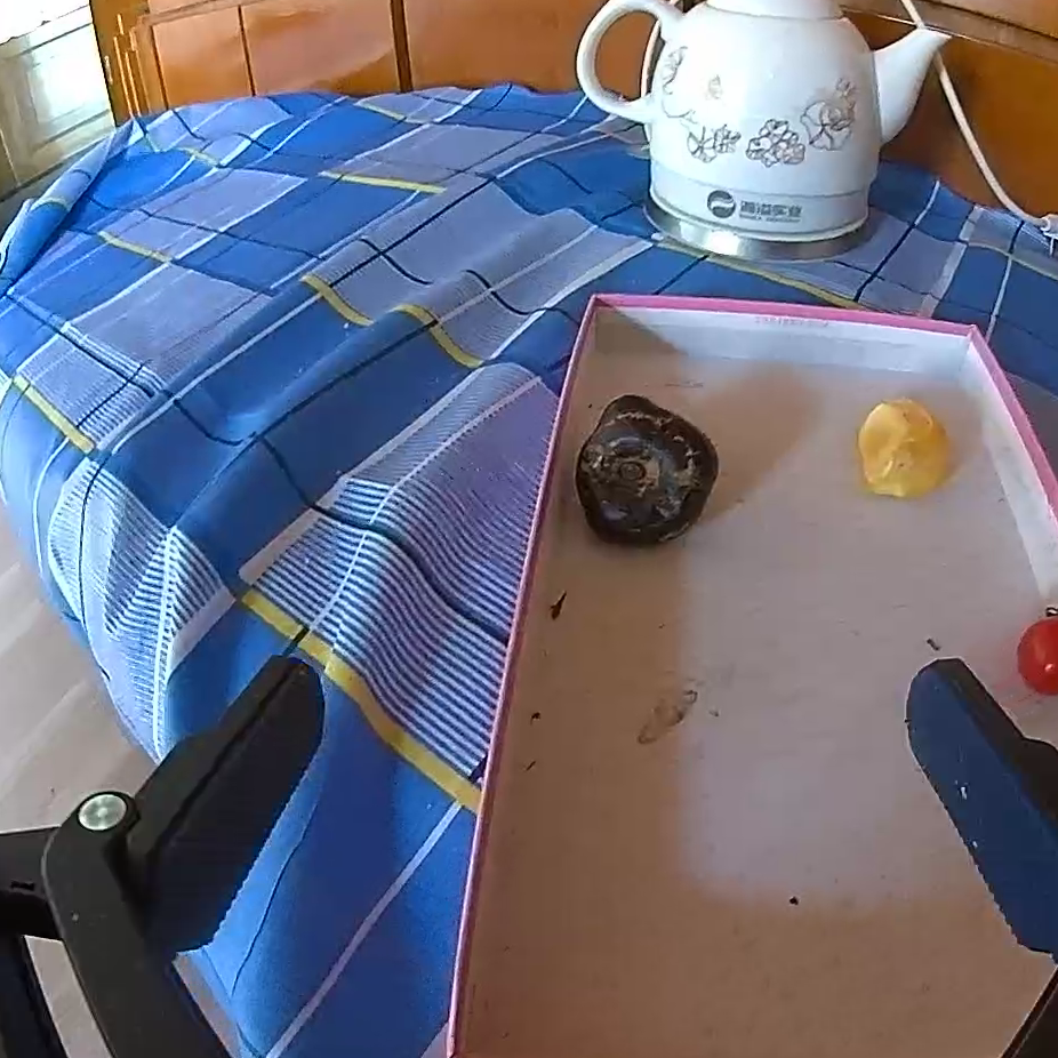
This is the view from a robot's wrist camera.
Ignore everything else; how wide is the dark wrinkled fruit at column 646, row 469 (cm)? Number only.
4.7
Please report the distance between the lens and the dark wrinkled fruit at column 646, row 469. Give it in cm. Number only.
23.7
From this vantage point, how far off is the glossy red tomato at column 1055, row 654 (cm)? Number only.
18.6
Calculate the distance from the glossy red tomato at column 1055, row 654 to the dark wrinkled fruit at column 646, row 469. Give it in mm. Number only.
152
